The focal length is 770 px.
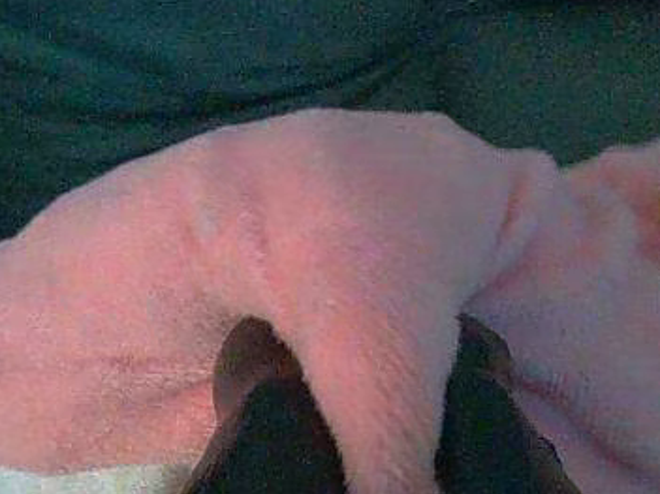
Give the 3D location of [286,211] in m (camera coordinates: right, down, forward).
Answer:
(-0.005, -0.004, 0.089)

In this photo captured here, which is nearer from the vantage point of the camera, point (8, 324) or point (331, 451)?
point (331, 451)

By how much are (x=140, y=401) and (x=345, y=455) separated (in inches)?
2.14

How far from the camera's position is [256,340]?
0.081 meters

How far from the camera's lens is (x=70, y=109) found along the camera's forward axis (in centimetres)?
63.7

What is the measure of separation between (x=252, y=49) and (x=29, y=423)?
0.578 m

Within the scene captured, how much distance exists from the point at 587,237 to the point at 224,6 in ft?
1.872

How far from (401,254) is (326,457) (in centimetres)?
2.4

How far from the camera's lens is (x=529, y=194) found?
0.117 meters

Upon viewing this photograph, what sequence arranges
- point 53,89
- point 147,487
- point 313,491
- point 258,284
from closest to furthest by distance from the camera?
point 313,491
point 258,284
point 147,487
point 53,89

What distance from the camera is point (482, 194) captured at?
0.105 metres

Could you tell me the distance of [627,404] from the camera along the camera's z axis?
0.335 ft

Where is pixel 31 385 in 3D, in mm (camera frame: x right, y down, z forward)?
(-49, 23, 121)

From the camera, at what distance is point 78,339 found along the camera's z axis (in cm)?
11.7

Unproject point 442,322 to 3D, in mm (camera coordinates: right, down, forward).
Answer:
(11, 7, 72)

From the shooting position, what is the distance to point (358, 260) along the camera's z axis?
7.5 cm

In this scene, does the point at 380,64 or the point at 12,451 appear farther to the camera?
the point at 380,64

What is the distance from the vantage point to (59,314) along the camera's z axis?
0.120 m

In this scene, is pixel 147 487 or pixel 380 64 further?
pixel 380 64

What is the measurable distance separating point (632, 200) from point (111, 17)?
55.6cm

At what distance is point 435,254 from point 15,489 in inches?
3.31

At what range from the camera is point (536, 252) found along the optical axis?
0.114 meters

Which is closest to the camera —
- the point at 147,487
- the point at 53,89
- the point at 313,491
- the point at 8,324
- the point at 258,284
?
the point at 313,491
